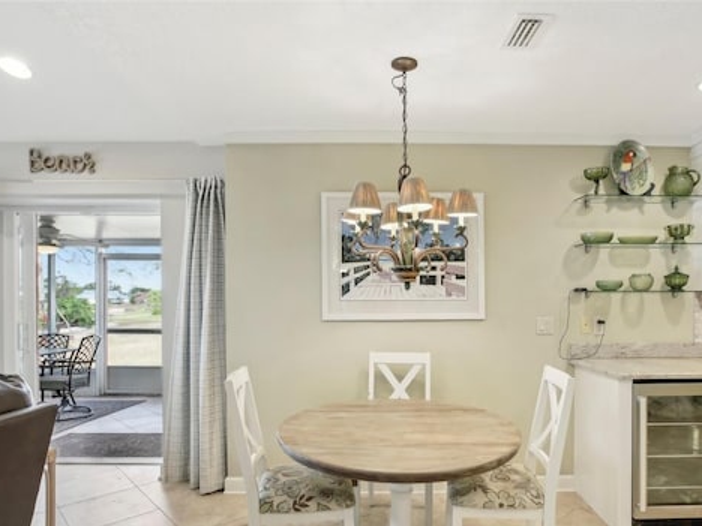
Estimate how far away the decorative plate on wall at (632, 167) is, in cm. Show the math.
Opposite edges: (632, 139), (632, 195)
Real span ≈ 37.9 cm
Span in pixels = 195 - 139 = 56 px
Focal length ≈ 450 px
Depth = focal length * real span / span in pixels = 450 * 37.9 / 56 = 304.6 cm
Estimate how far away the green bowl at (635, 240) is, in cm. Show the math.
Opposite edges: (617, 240), (657, 240)
Real span ≈ 26.3 cm
Span in pixels = 657 - 617 = 40 px
Depth = focal length * real span / span in pixels = 450 * 26.3 / 40 = 295.9 cm
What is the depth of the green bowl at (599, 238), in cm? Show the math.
Opposite edges: (580, 238), (614, 236)
Real span ≈ 22.1 cm
Span in pixels = sqrt((614 - 580)^2 + (238 - 236)^2) = 34 px
Depth = focal length * real span / span in pixels = 450 * 22.1 / 34 = 292.5 cm
